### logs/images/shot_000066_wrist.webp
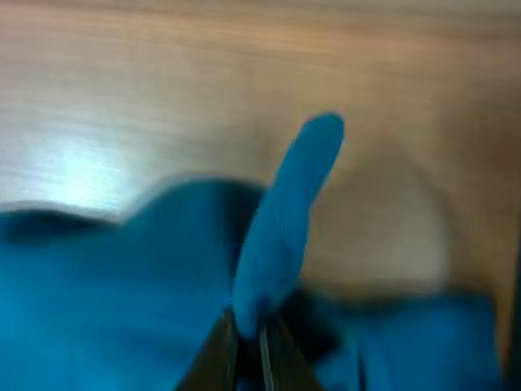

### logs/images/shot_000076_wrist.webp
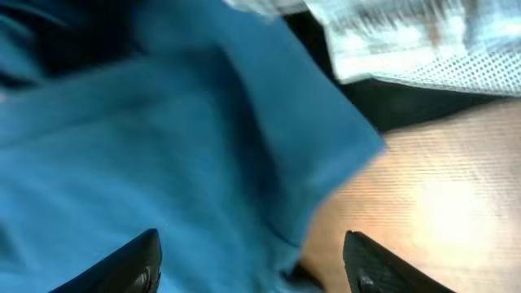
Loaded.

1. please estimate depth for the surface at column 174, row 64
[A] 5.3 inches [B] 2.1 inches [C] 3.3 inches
[A]
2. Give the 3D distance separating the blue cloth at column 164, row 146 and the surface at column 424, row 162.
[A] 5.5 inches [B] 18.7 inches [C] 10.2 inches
[A]
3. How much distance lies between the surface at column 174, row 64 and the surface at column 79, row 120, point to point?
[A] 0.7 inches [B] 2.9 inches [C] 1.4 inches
[B]
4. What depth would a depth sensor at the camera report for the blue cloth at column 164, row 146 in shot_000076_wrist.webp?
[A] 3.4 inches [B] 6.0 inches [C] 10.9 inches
[B]
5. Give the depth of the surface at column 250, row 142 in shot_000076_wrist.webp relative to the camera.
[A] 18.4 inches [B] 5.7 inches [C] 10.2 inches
[B]
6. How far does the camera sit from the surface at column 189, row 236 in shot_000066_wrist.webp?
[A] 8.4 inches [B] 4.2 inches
[A]
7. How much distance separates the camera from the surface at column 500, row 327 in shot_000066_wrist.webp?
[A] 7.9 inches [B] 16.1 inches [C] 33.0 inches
[A]
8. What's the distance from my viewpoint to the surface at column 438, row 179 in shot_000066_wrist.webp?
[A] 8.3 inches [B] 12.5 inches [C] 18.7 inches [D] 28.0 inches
[A]
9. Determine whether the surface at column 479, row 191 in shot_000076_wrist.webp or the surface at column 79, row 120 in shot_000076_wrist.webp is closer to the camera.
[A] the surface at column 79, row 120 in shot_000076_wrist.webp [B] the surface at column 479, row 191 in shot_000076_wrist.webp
[B]
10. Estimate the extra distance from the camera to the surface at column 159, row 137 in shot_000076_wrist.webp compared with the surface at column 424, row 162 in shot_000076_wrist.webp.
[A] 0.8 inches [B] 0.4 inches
[A]
